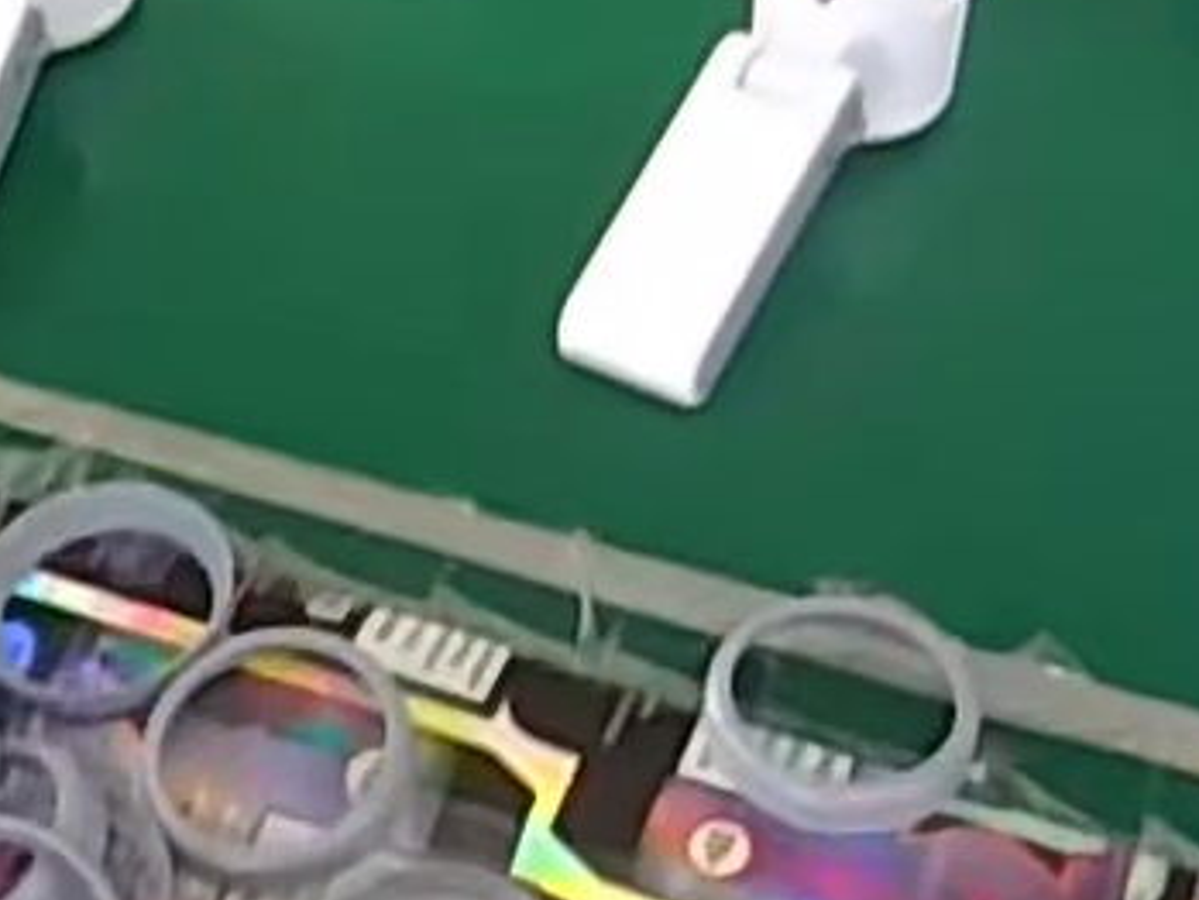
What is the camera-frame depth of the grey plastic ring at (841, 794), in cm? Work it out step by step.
Edges: (698, 713), (983, 713)
True size across the view ≈ 6.2 cm
Size in pixels = 983 - 698 = 285 px
Focal length ≈ 2240 px
Distance from the camera = focal length · true size / size in pixels = 2240 · 6.2 / 285 = 48.7 cm
